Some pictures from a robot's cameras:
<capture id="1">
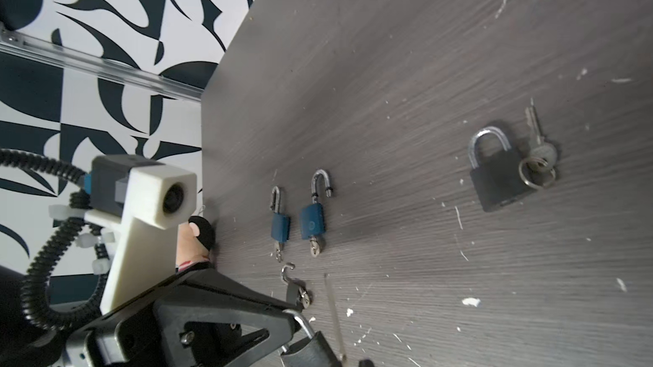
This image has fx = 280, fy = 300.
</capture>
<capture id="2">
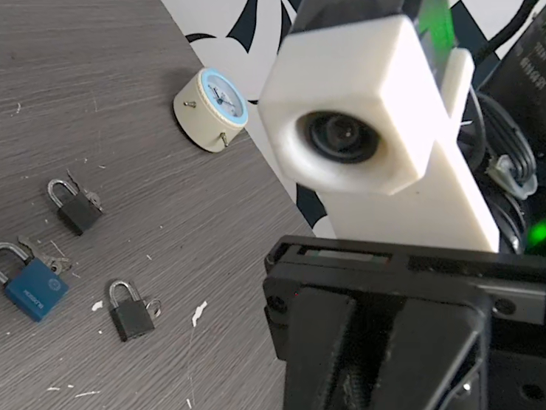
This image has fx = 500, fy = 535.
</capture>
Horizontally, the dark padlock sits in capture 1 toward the right.
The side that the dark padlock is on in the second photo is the left.
